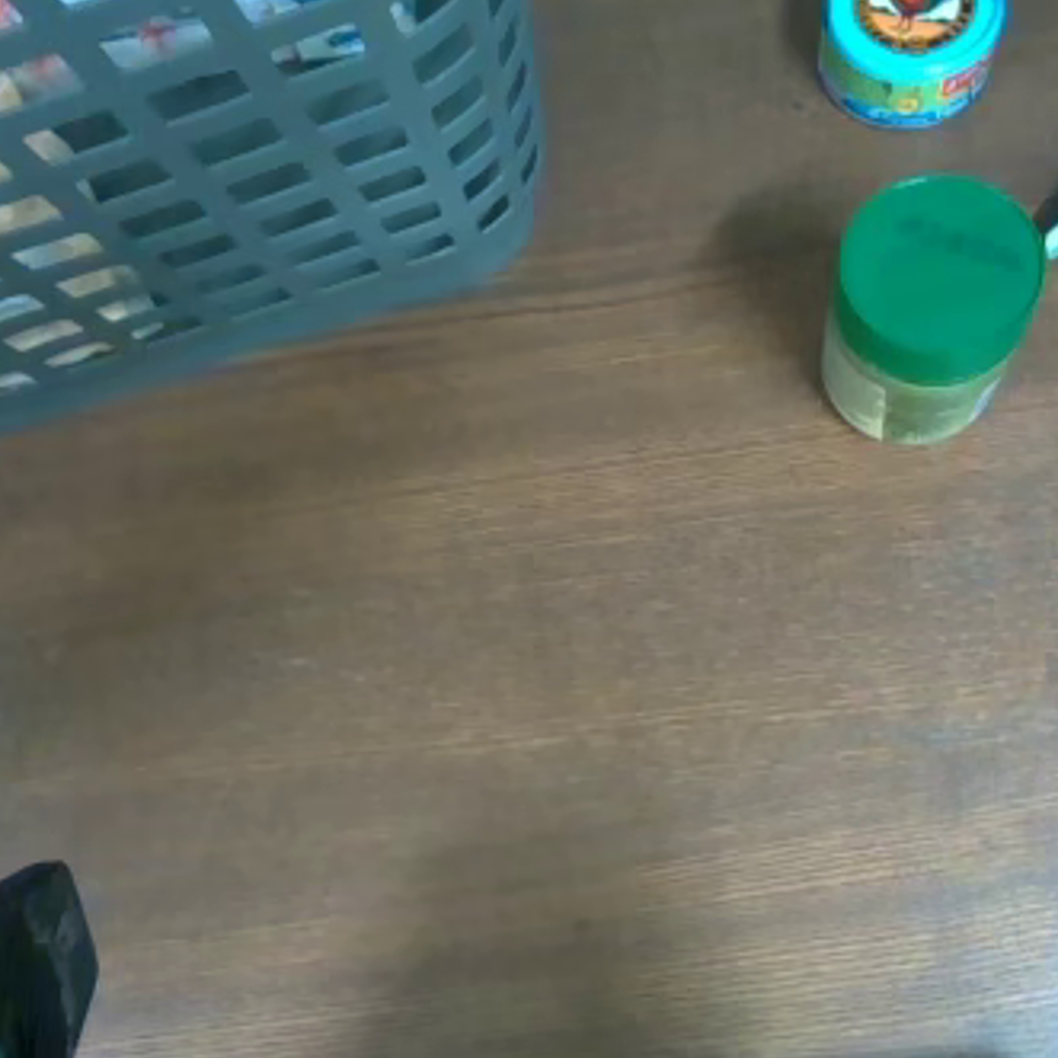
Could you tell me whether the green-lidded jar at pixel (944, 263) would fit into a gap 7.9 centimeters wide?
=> yes
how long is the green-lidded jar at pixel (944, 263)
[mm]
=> Approximately 97 millimeters.
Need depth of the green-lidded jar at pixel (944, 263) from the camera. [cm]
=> It's roughly 33.6 centimeters from the lens.
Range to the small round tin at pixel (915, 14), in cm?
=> About 42.5 centimeters.
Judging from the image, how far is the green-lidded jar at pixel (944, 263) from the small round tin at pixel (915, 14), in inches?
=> They're about 6.1 inches apart.
